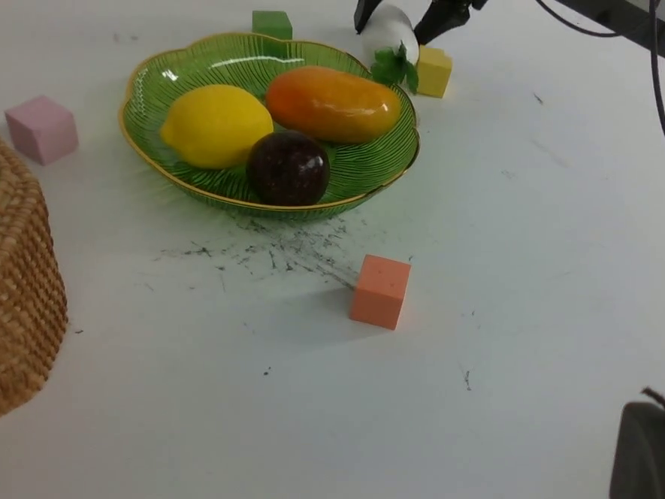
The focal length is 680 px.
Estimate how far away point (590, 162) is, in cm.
66.4
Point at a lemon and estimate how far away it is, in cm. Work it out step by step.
Pixel: (218, 119)
Endpoints: (183, 160), (246, 91)
Span in the image = √((246 − 183)² + (160 − 91)²) = 93 px
Real span ≈ 7.2 cm
Depth = focal length × real span ÷ span in the image = 680 × 7.2 ÷ 93 = 52.6 cm
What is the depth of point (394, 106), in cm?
58.3
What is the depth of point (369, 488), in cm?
40.1
